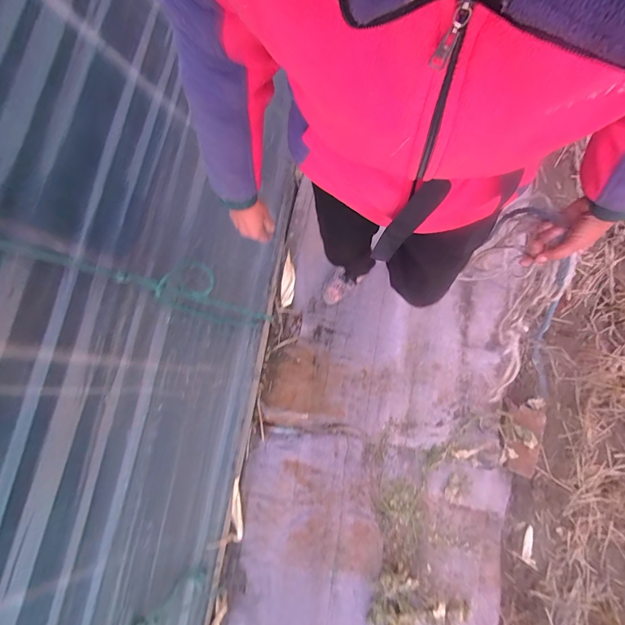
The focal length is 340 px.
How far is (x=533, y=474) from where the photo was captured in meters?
1.26

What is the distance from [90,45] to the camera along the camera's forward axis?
2.079 ft

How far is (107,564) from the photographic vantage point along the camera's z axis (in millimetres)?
777

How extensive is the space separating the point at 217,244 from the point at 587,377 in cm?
145.8

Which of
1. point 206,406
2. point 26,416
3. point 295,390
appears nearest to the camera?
point 26,416

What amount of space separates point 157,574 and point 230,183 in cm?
98.1

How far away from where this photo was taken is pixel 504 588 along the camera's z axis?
3.940 feet

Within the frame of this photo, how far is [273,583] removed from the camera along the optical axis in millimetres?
1060

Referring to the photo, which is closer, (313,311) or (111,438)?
(111,438)

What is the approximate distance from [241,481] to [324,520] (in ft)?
0.98

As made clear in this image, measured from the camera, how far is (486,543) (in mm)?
1130

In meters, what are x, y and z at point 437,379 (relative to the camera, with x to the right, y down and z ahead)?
(0.439, 0.234, 1.195)

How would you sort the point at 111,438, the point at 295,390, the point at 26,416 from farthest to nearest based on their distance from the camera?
the point at 295,390 → the point at 111,438 → the point at 26,416

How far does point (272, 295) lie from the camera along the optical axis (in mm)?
1177

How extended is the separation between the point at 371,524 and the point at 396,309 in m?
0.72

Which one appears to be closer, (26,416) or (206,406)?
(26,416)

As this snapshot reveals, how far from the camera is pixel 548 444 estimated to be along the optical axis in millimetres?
1302

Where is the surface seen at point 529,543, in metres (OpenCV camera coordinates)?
(0.783, 0.836, 1.230)

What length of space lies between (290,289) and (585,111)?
101.2 cm

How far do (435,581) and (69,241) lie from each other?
1.38 meters

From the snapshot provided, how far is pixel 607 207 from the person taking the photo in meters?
0.45

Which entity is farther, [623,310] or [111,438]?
[623,310]

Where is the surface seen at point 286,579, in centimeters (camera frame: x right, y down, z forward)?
(-8.2, 83.5, 106.4)
